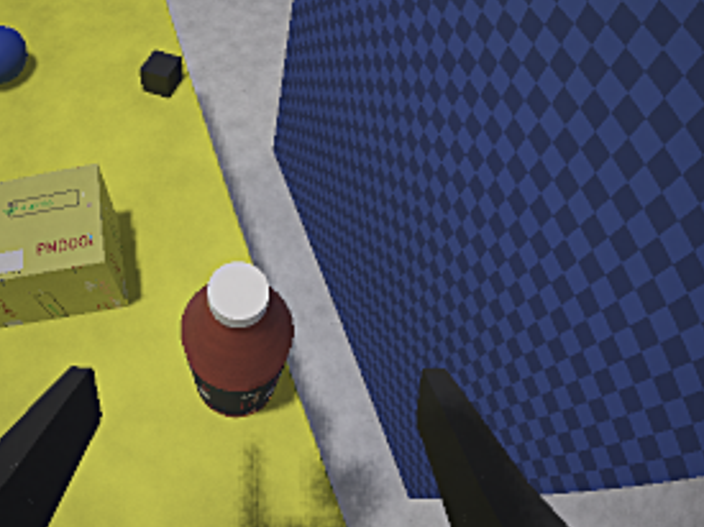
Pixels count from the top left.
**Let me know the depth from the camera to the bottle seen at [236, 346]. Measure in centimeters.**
27.2 centimeters

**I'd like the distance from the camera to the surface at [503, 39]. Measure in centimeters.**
52.9 centimeters

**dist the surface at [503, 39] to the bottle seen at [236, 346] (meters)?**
0.448 meters

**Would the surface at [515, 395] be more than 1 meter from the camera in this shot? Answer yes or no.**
No

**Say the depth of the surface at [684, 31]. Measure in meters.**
0.328 meters

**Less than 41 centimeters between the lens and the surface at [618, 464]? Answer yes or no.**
No

